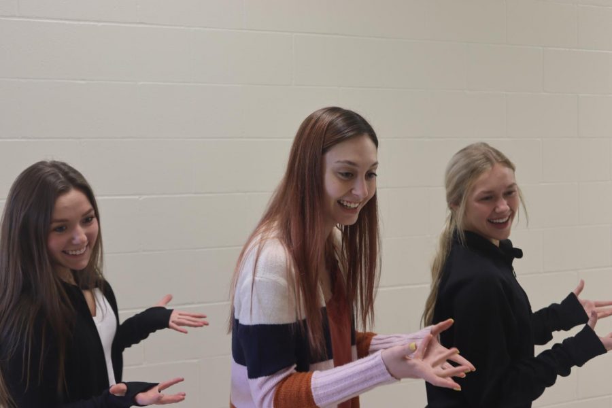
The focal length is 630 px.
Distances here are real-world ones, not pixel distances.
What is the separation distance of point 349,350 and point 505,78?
2.05 metres

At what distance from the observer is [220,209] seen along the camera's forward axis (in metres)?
2.74

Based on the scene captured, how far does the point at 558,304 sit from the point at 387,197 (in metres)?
1.02

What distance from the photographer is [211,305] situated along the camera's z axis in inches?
108

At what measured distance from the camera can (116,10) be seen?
256 centimetres

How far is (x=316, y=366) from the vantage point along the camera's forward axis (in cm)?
154

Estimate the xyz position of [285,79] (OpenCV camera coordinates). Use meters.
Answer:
(-0.09, -0.56, 2.83)

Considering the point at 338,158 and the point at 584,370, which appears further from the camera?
the point at 584,370

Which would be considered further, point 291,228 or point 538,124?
point 538,124

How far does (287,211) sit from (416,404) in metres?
1.94

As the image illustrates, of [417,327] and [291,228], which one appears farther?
[417,327]

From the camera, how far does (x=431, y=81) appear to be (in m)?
3.09

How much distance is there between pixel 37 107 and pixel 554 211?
2571 millimetres

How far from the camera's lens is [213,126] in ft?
8.92

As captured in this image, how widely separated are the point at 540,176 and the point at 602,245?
56cm

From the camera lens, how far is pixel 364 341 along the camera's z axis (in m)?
1.86

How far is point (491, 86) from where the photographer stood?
3.21 meters

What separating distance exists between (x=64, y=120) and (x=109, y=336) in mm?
1012

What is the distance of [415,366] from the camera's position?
4.66 feet

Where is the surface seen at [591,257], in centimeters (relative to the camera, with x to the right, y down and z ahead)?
(156, 29, 343)

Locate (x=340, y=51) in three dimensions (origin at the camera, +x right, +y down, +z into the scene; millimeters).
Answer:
(160, -710, 2916)

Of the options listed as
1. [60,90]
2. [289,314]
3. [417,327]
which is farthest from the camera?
[417,327]

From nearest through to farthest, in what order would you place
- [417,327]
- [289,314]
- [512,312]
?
[289,314] → [512,312] → [417,327]
